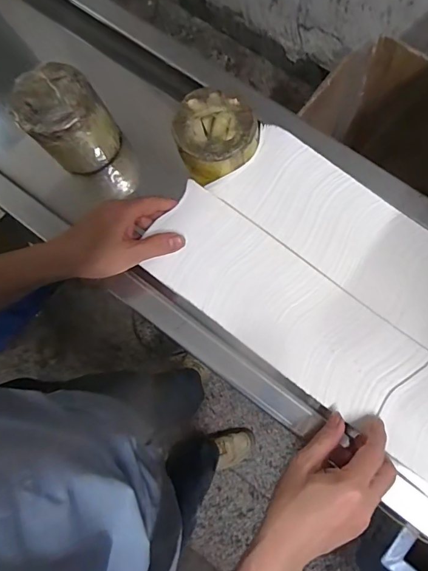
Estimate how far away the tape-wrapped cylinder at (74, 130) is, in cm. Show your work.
Edges: (21, 73), (137, 189)
Real span ≈ 21.9 cm
Span in pixels = √((137 − 21)² + (189 − 73)²) = 164 px
Focal length ≈ 410 px
Depth = focal length × real span / span in pixels = 410 × 21.9 / 164 = 54.8 cm
